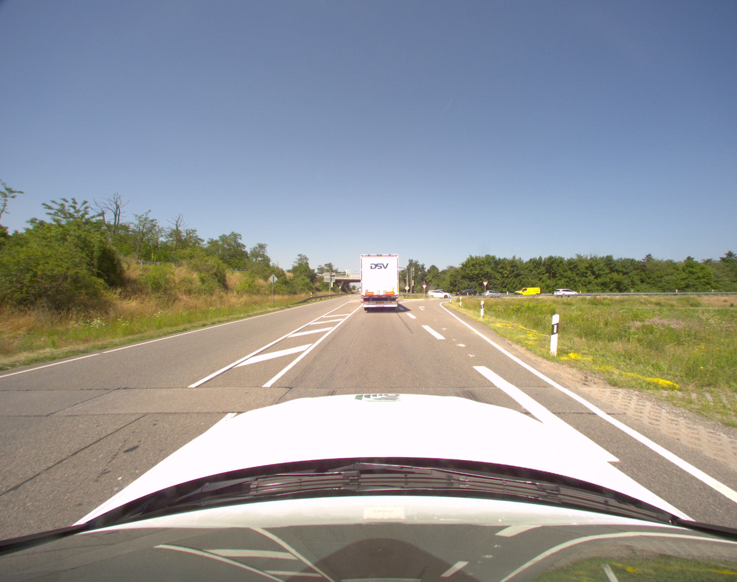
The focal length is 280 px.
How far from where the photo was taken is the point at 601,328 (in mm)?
9749

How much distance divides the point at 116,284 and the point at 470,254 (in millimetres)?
68684

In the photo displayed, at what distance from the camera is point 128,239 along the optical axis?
36297 millimetres

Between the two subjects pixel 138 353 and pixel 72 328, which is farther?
pixel 72 328

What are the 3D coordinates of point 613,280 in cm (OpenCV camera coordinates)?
(5832, -206, 6705)

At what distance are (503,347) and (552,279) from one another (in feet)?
247

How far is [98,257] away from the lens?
50.6 feet

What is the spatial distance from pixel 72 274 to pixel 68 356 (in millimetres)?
7507

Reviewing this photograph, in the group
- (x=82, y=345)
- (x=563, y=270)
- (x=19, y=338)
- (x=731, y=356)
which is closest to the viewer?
(x=731, y=356)

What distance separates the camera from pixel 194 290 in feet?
73.8

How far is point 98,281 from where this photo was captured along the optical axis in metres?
13.8

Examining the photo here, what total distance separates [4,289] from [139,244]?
28.9 metres

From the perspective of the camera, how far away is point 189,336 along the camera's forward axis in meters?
9.53

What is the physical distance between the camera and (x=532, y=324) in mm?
12001

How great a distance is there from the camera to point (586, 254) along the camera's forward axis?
7717 centimetres

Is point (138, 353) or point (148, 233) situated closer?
point (138, 353)

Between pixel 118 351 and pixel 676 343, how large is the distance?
14.3 m

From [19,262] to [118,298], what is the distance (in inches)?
215

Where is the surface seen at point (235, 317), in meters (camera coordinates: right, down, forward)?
(-7.99, 1.61, 15.98)

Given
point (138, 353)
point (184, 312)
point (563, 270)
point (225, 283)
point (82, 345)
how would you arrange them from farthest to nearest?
point (563, 270)
point (225, 283)
point (184, 312)
point (82, 345)
point (138, 353)

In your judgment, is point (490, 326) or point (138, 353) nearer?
point (138, 353)

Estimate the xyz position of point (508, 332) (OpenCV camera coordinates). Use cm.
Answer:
(463, 146, 943)

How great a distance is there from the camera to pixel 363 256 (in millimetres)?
18670
